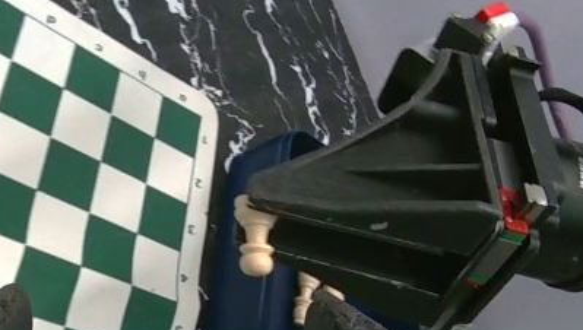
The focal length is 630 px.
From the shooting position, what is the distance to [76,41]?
1.343ft

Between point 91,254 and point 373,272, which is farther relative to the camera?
point 91,254

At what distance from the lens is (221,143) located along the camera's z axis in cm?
49.0

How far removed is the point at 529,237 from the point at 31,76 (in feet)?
0.955

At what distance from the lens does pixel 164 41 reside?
1.567 feet

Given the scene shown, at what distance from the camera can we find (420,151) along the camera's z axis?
25.1 cm

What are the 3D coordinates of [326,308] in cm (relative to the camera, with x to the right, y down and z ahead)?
(0.7, 2.9, 13.0)

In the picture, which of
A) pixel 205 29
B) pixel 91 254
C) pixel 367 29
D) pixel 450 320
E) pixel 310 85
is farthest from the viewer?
pixel 367 29

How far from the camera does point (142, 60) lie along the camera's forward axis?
452 millimetres

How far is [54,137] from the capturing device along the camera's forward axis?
1.223 ft

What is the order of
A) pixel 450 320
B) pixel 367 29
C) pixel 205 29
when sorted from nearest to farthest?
pixel 450 320 → pixel 205 29 → pixel 367 29

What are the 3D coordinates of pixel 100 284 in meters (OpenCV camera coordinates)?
(-0.114, 0.071, 0.361)

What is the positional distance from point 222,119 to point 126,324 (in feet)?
0.629

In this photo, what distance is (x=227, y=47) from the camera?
1.749 feet

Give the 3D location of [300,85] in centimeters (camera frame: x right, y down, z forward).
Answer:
(0.5, -7.1, 59.7)

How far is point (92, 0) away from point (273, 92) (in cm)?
18.5

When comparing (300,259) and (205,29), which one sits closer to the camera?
(300,259)

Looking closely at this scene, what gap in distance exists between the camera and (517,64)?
0.894 feet

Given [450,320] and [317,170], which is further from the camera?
[450,320]

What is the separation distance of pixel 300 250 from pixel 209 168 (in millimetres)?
244

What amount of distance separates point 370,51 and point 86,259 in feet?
1.438

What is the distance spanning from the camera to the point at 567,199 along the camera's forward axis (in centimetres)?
24.7

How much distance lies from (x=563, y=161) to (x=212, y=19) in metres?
0.344
